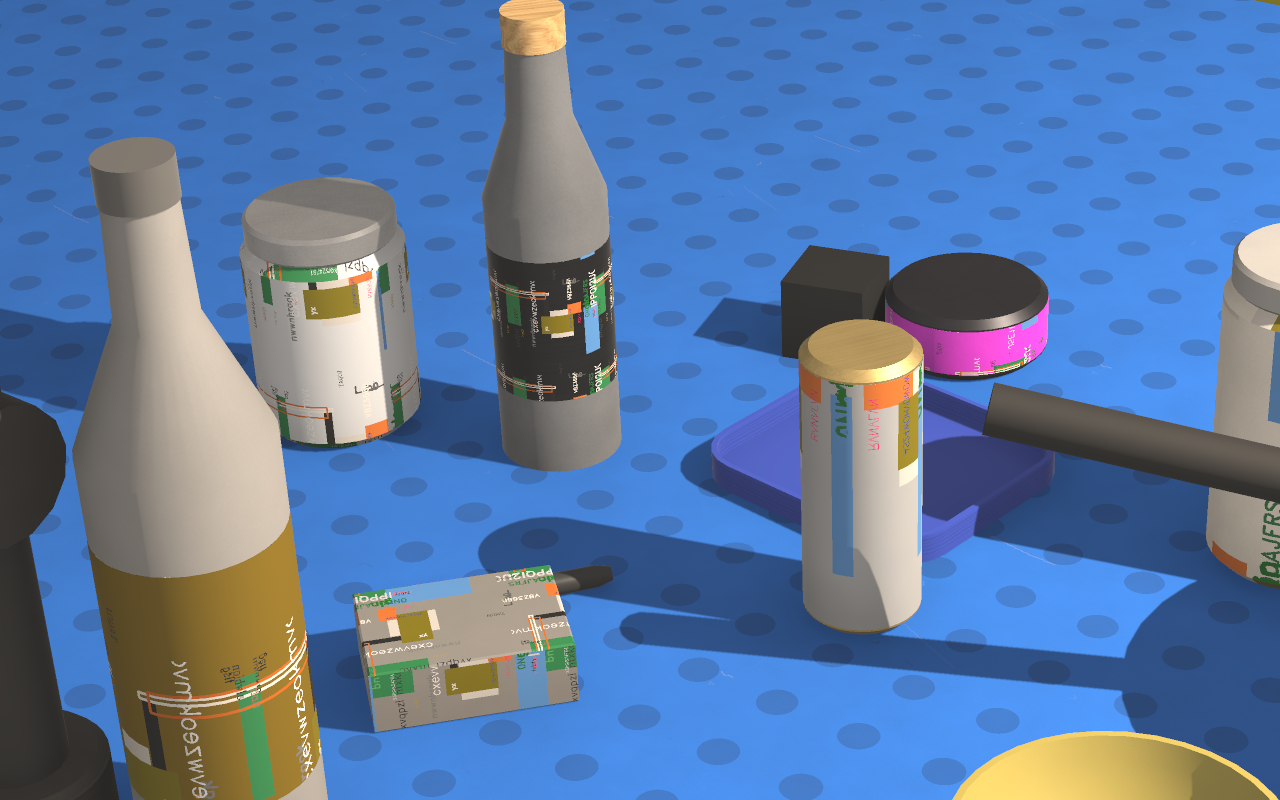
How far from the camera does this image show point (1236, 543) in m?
1.182

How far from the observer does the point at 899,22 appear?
5.888 feet

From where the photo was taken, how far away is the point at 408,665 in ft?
3.651

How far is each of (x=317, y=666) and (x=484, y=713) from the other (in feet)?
0.285

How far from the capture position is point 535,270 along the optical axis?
1248 mm

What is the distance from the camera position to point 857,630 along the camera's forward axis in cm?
116.4

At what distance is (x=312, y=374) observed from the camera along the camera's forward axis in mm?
1306

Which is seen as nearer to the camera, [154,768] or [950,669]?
[154,768]

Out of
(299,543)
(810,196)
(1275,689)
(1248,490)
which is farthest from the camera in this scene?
(810,196)

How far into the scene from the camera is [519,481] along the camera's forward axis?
129.7 centimetres

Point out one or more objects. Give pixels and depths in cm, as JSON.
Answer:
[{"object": "box", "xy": [465, 648], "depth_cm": 112.2}, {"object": "jar", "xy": [330, 311], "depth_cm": 128.8}]

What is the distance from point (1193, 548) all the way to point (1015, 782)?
0.769ft

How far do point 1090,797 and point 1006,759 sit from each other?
0.039m

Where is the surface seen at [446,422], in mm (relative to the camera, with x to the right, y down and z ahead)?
(-99, 12, 1350)

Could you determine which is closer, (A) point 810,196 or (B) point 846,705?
(B) point 846,705

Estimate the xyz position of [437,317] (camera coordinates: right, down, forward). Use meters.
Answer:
(-0.111, -0.045, 1.451)

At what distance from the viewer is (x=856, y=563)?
1147 mm
